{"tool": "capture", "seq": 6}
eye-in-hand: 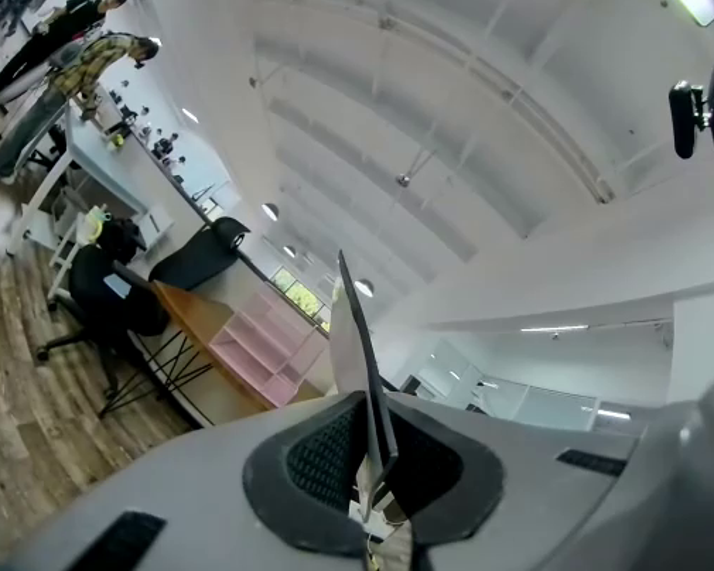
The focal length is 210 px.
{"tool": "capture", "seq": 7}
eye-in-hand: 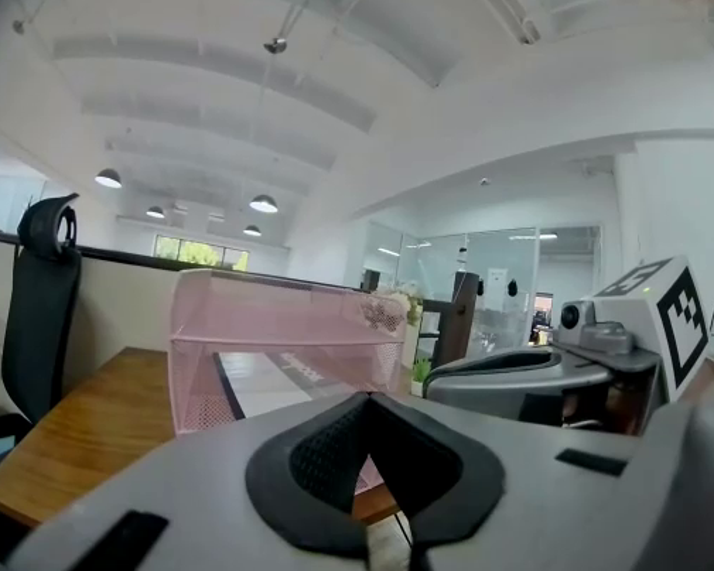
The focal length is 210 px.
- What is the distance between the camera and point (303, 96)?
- 8.1 feet
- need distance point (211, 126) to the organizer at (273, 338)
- 15.4 feet
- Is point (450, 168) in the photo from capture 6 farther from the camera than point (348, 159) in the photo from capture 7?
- no
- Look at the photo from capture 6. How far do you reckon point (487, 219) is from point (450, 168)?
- 3.0 feet
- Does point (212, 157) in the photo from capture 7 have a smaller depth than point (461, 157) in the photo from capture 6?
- no
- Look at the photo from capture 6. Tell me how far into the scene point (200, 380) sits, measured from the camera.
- 3.0 feet
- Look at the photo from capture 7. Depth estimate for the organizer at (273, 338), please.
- 0.6 feet
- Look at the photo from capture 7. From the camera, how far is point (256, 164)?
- 13.1 feet
